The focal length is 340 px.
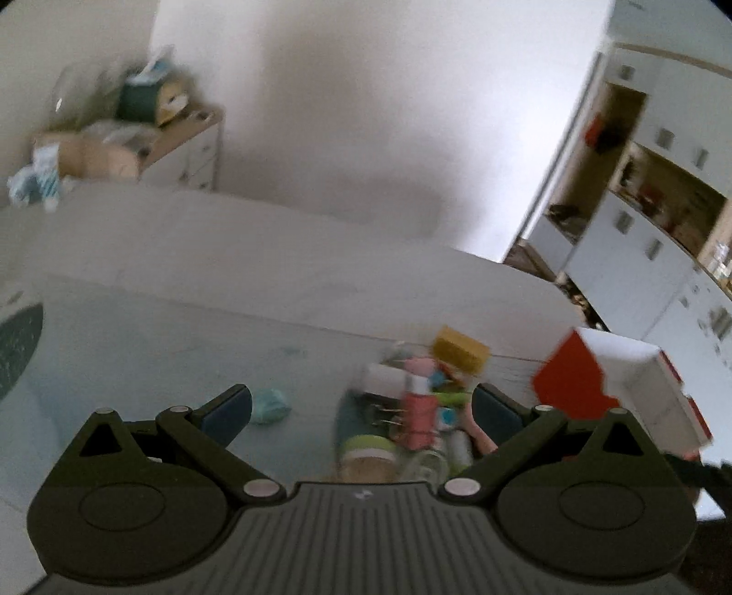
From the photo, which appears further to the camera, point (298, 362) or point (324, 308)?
point (324, 308)

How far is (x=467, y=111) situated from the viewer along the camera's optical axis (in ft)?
3.687

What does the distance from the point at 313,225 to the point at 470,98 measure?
93.8 cm

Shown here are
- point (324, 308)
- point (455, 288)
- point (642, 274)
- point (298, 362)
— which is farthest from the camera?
point (642, 274)

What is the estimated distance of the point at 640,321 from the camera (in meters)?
1.610

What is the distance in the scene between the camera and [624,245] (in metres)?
1.771

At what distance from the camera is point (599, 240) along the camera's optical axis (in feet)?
6.538

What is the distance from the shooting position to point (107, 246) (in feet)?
1.391

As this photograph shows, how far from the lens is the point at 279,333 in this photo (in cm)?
41.8

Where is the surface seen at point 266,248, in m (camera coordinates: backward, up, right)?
(-0.538, 0.094, -0.136)

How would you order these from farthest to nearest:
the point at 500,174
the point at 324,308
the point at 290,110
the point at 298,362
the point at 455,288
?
1. the point at 500,174
2. the point at 290,110
3. the point at 455,288
4. the point at 324,308
5. the point at 298,362

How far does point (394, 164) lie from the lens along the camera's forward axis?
126.6cm

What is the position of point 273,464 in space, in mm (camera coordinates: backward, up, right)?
(-290, -145, -72)

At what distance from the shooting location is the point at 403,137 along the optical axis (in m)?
1.190

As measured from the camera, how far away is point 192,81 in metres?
0.910

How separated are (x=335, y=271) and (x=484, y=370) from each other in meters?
0.278

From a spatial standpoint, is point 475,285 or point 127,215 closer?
point 127,215

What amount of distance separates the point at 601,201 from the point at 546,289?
6.351ft

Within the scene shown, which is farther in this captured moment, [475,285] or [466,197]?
[466,197]

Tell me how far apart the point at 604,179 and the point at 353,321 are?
9.232ft

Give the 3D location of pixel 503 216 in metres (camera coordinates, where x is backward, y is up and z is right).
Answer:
(-1.500, 0.431, 0.721)

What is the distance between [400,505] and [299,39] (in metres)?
1.246

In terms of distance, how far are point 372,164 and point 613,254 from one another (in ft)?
6.012
